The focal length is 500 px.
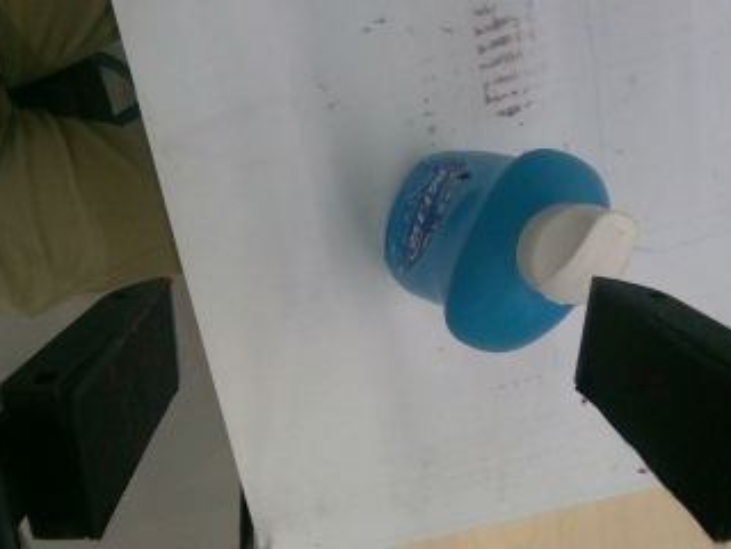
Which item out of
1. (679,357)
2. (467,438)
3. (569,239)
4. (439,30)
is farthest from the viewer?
(467,438)

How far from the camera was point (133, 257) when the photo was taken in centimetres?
44.2

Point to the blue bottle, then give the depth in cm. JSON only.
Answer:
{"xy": [487, 245], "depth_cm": 18.3}

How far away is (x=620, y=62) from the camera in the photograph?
345 millimetres

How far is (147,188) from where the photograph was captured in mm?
438

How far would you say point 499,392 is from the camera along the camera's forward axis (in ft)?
1.249

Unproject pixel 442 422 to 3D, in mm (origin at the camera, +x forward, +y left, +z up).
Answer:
(379, -57, -111)

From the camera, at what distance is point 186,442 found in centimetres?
108.5

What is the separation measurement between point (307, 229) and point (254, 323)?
7.6 cm

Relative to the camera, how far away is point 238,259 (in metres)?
0.335

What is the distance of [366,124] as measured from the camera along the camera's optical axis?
32.9 centimetres

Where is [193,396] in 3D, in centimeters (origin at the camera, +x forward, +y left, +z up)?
(106.3, 37.9, -26.8)

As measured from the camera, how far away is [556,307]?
187 millimetres

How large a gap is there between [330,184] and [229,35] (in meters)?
0.112

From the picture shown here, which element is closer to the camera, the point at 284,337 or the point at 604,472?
the point at 284,337

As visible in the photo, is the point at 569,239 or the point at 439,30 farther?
the point at 439,30

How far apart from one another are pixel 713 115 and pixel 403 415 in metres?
0.304

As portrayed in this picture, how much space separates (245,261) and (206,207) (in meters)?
0.045
